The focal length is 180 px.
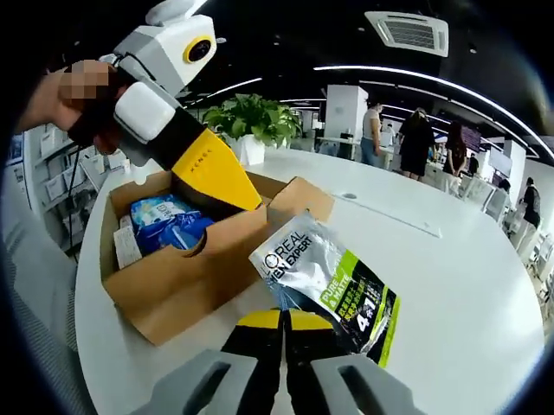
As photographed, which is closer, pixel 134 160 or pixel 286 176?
pixel 134 160

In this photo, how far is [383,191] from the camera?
513 millimetres

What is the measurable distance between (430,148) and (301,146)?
407.2 cm

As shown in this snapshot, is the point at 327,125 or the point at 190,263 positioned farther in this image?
the point at 327,125

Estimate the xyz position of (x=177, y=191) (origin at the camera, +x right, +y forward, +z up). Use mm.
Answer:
(-214, 323, 64)

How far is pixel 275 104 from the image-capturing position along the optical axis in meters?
0.598

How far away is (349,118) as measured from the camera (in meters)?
4.463

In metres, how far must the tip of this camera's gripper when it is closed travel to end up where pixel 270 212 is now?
0.083

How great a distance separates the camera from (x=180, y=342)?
0.122 m

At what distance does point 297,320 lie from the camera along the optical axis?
88mm

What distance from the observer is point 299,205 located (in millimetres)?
197

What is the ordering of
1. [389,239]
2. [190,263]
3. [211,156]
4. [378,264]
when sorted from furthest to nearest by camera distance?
[389,239] → [378,264] → [190,263] → [211,156]

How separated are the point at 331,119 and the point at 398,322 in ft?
19.039

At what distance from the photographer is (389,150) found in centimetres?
255.8

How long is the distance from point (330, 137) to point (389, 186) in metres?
5.140

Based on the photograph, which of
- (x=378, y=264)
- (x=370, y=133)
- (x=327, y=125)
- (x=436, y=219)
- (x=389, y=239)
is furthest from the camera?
(x=327, y=125)

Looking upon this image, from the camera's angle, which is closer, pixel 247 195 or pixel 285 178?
pixel 247 195

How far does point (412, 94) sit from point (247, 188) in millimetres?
6345

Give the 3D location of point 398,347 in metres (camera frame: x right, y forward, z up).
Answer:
(0.110, 0.120, -0.120)

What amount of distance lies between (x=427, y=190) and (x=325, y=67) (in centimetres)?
425.7

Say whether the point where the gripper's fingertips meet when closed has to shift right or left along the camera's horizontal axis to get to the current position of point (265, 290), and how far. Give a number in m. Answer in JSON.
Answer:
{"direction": "left", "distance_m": 0.032}

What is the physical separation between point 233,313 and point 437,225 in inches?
18.56

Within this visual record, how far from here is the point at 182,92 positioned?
14.029 ft

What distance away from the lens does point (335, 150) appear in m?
3.977

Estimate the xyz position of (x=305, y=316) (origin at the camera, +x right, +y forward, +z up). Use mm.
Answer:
(12, 92, -53)

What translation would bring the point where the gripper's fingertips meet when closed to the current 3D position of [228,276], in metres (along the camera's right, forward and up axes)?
(-0.063, 0.031, 0.006)

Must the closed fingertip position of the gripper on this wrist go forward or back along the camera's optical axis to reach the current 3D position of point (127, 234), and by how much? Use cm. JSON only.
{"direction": "forward", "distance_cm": 2.6}
